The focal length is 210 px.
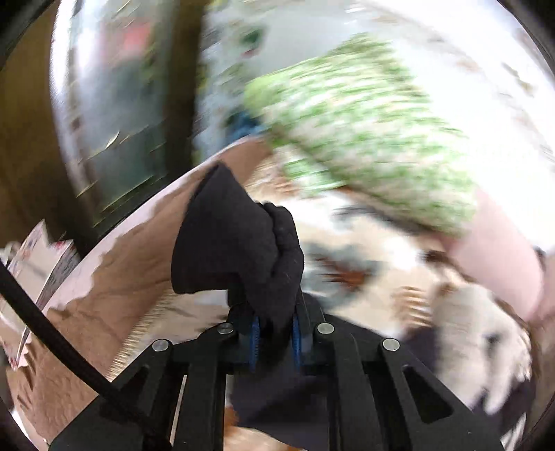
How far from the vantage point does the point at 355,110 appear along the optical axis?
31.7 cm

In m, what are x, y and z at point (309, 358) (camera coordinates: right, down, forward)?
(0.011, 0.042, 0.062)

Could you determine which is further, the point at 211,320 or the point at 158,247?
the point at 158,247

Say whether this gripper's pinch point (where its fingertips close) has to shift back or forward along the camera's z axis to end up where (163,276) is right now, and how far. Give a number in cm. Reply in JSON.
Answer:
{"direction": "forward", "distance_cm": 10.6}

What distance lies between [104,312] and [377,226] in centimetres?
47.4

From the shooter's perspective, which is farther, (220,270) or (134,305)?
(134,305)

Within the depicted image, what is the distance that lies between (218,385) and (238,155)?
38.8cm

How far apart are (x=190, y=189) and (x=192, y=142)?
0.473 meters

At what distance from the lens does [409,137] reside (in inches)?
11.64

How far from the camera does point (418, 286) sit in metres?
0.350

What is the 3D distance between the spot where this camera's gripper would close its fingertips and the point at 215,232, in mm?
53

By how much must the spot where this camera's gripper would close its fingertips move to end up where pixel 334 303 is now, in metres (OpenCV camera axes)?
(0.083, 0.067, 0.153)

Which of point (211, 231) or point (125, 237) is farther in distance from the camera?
point (125, 237)

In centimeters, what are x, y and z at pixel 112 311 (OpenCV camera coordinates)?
(-18.9, 9.2, 17.9)

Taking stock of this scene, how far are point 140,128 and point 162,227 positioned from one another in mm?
466

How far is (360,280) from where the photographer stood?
320 millimetres

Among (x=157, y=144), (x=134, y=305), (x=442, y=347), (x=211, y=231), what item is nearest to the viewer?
(x=211, y=231)

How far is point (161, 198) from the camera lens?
12.22 inches

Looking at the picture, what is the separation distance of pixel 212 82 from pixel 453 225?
2.309 feet

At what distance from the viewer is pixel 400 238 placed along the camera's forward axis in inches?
15.89

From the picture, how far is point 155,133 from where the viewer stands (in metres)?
0.566

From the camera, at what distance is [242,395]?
16.3 cm

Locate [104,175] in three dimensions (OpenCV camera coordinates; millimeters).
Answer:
(-513, -168, 470)

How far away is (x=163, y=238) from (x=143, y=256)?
39mm

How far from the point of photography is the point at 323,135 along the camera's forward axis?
351mm

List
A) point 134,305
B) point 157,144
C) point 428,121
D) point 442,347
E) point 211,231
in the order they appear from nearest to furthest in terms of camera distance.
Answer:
point 211,231 → point 134,305 → point 442,347 → point 428,121 → point 157,144

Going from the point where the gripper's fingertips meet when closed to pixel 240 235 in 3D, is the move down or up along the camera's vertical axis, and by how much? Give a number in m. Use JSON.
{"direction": "up", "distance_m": 0.033}
